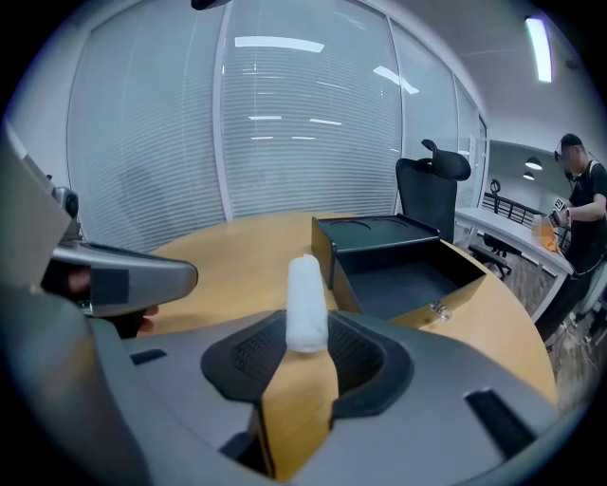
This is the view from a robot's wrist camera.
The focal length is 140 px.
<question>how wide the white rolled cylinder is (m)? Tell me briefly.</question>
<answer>For the white rolled cylinder, the width is 0.03 metres.</answer>
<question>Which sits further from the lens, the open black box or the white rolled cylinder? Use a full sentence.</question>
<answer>Of the pair the white rolled cylinder and the open black box, the one farther out is the open black box.</answer>
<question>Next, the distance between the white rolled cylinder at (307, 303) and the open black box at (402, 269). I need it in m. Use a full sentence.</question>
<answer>The direct distance between the white rolled cylinder and the open black box works out to 0.22 metres.</answer>
